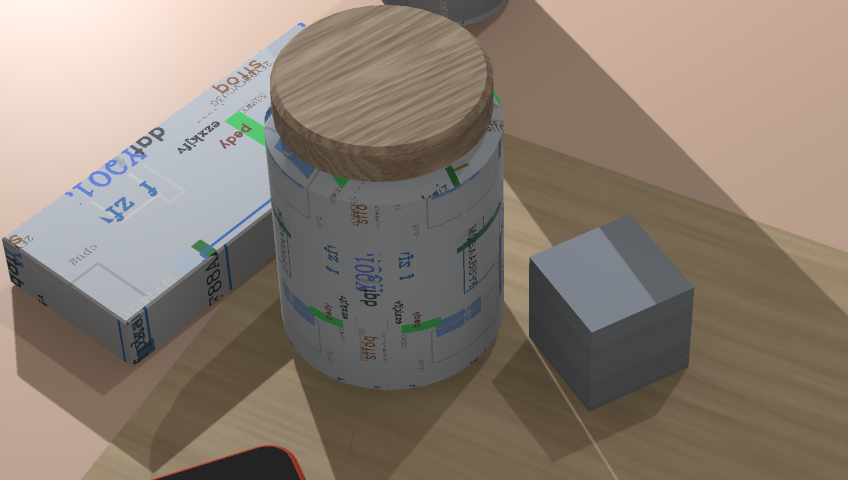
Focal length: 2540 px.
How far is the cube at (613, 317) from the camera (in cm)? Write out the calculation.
Actual size: about 5.5 cm
Edge pixels: (577, 236), (645, 386)
Size in pixels = sqrt((645 - 577)^2 + (386 - 236)^2) = 165 px
Depth = focal length * actual size / size in pixels = 2540 * 5.5 / 165 = 84.7 cm
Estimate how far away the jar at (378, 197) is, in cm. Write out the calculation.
Actual size: about 7.4 cm
Edge pixels: (271, 200), (503, 194)
Size in pixels = sqrt((503 - 271)^2 + (200 - 194)^2) = 232 px
Depth = focal length * actual size / size in pixels = 2540 * 7.4 / 232 = 81.0 cm
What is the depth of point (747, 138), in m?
0.929
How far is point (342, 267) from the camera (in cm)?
80.2
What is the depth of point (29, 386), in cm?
85.4
